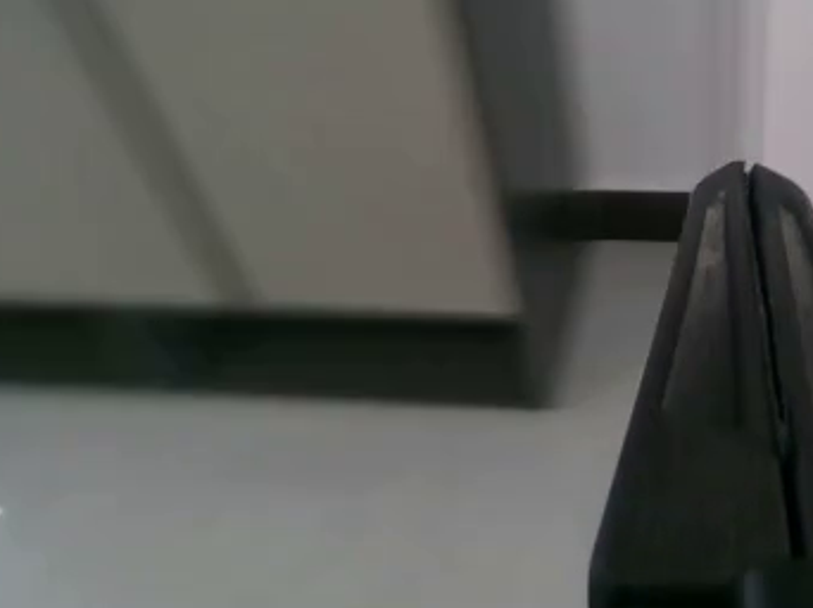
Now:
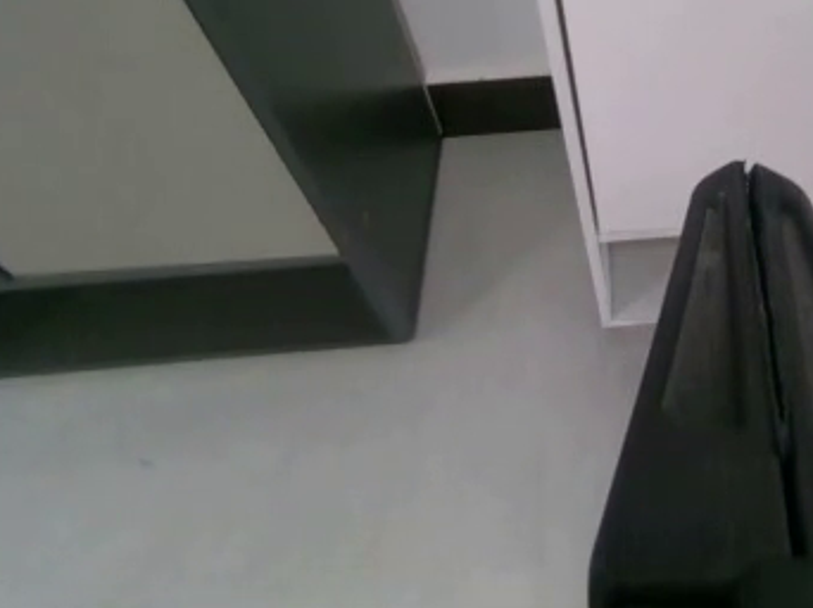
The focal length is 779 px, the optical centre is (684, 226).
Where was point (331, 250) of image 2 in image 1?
[509, 309]
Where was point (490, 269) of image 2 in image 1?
[630, 355]
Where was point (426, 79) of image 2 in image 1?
[589, 185]
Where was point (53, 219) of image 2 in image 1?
[298, 256]
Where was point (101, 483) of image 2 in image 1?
[271, 500]
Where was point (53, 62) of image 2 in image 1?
[346, 126]
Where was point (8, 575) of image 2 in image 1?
[186, 570]
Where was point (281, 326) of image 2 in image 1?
[445, 380]
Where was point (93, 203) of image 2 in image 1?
[333, 245]
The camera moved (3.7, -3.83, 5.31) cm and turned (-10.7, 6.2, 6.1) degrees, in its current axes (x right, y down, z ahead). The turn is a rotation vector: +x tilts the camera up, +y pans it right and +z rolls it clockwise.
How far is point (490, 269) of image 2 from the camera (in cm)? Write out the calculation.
In image 1: (630, 355)
Lens distortion: small
Corrected for the turn = (630, 355) rotated by (10.7, -6.2, -6.1) degrees = (552, 219)
Shift in x = 552 − 490 = 62 px
Pixels from centre = 552 − 684 = -132 px
Depth = (focal length × move right − pixels from centre × move ahead) ÷ shift = (779 × 3.7 − (-132) × 5.31) ÷ 62 = (2882.3 − (-700.92)) ÷ 62 = 3583.22 ÷ 62 = 57.8 cm
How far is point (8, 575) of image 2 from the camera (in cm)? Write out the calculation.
In image 1: (186, 570)
Lens distortion: small
Corrected for the turn = (186, 570) rotated by (10.7, -6.2, -6.1) degrees = (133, 480)
Shift in x = 133 − 8 = 125 px
Pixels from centre = 133 − 684 = -551 px
Depth = (focal length × move right − pixels from centre × move ahead) ÷ shift = (779 × 3.7 − (-551) × 5.31) ÷ 125 = (2882.3 − (-2925.81)) ÷ 125 = 5808.11 ÷ 125 = 46.5 cm
